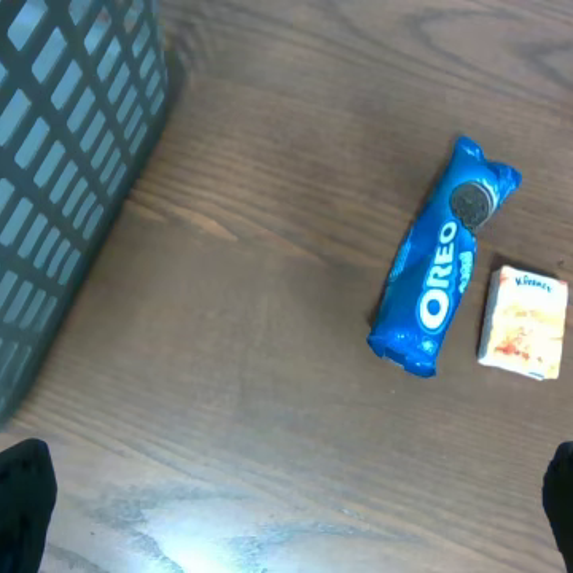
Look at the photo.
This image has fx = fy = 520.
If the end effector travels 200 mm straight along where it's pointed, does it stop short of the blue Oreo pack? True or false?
true
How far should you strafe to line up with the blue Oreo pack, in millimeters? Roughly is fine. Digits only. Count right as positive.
101
